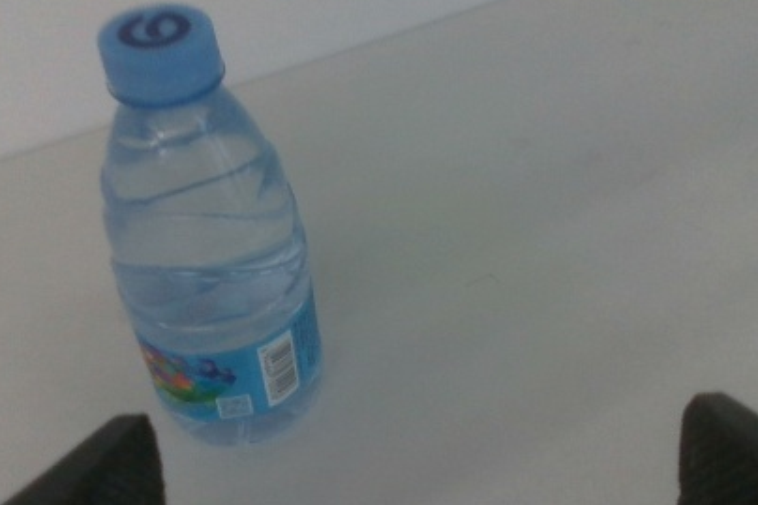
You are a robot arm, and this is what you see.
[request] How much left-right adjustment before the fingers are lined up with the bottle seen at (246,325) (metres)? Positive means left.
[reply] 0.053
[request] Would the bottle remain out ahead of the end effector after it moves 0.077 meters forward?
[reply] yes
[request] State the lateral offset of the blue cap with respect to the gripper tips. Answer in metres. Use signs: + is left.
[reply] 0.067
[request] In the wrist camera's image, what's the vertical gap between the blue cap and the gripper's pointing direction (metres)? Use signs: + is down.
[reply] -0.040
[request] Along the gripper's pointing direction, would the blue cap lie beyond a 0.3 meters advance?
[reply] no
